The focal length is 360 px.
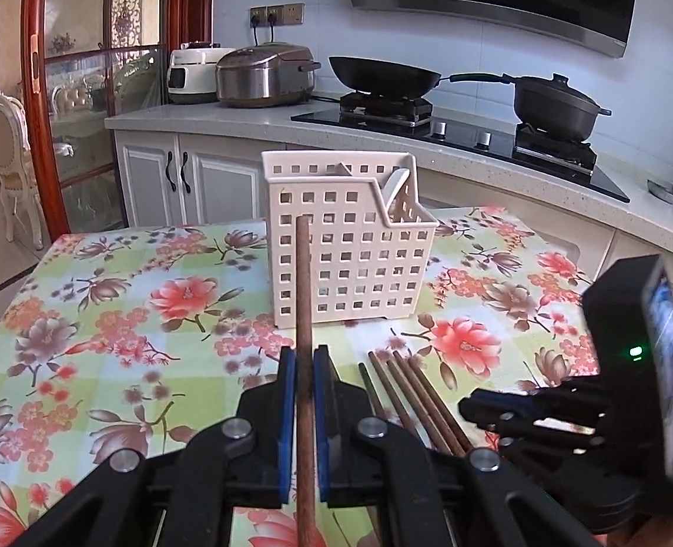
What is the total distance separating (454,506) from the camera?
0.063 meters

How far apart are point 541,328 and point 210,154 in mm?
885

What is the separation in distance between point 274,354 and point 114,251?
0.969ft

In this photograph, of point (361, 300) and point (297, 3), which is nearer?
point (361, 300)

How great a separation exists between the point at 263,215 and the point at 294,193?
698 mm

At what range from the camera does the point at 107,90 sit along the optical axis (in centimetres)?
112.0

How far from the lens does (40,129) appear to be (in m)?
0.874

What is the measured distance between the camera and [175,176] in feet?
3.330

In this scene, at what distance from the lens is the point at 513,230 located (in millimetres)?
591

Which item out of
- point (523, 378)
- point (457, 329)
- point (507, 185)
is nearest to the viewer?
point (523, 378)

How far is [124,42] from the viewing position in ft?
3.592

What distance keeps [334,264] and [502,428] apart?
187 mm

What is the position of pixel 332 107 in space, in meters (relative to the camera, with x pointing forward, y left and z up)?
(1.068, 0.004, 0.526)

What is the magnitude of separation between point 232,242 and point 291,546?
38.3 centimetres

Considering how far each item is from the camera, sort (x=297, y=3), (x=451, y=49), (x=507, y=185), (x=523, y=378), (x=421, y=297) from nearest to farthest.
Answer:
(x=523, y=378) → (x=421, y=297) → (x=507, y=185) → (x=451, y=49) → (x=297, y=3)

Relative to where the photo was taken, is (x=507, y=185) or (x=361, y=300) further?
(x=507, y=185)

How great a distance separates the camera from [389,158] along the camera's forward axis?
0.346 meters

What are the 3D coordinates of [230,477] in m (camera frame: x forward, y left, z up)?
(0.064, 0.021, -0.042)

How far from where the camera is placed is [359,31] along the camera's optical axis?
1.093m

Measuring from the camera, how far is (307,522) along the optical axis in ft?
0.321

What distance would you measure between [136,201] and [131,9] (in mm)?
868

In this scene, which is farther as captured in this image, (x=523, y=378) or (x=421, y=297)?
(x=421, y=297)

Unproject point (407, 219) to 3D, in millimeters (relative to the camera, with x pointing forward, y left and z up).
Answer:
(359, -72, 54)
